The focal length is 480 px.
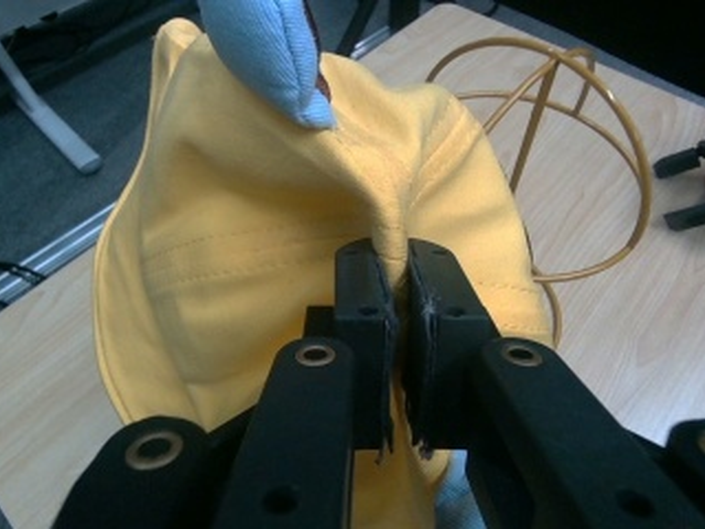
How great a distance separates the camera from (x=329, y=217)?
0.130 meters

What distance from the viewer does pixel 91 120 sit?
61.25 inches

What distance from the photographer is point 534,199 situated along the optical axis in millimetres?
518

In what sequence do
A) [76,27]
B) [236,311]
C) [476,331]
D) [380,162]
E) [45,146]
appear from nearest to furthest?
[476,331], [380,162], [236,311], [45,146], [76,27]

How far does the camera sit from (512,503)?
6.6 cm

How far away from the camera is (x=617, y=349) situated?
16.63 inches

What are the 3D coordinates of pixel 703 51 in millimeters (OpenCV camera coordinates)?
(1020, -618, 1392)

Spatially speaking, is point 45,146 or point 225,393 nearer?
point 225,393

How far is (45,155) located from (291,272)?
1654 mm

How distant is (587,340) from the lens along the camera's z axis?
16.81 inches

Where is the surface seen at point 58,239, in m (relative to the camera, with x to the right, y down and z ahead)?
(-0.799, -0.069, 1.280)

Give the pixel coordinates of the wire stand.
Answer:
(529,126)

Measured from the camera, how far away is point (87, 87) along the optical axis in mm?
1654

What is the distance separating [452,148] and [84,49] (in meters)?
2.078

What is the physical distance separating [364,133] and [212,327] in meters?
0.072

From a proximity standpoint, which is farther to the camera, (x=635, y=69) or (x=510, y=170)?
(x=635, y=69)

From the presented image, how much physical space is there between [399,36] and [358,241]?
0.668 metres

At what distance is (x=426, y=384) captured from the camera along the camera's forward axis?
0.083 m
